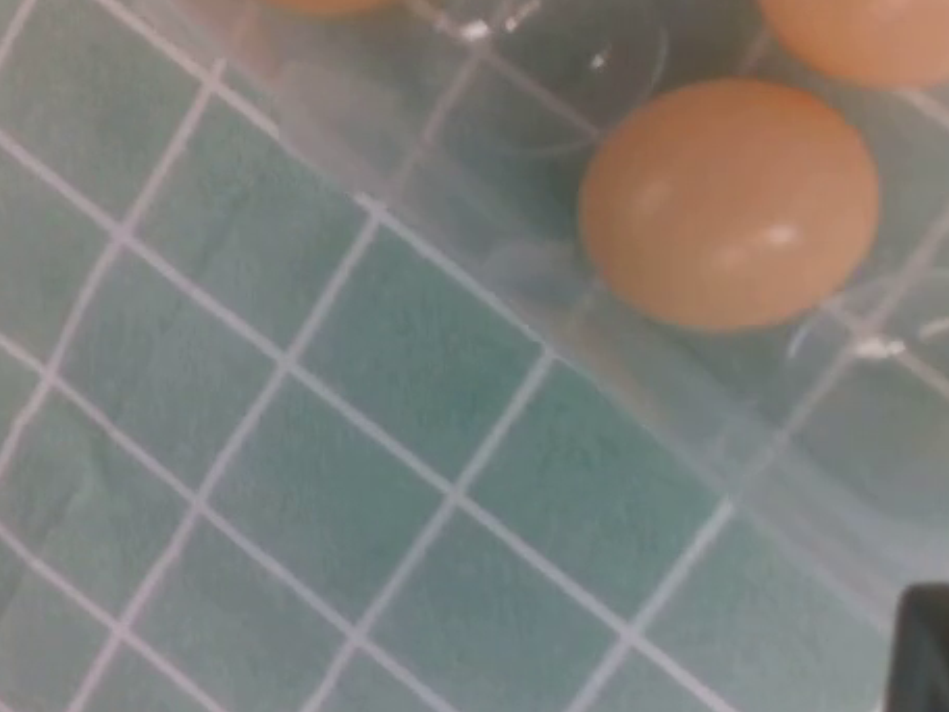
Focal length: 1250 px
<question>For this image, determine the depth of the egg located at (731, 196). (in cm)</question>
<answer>21.3 cm.</answer>
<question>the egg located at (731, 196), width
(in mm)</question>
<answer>52 mm.</answer>
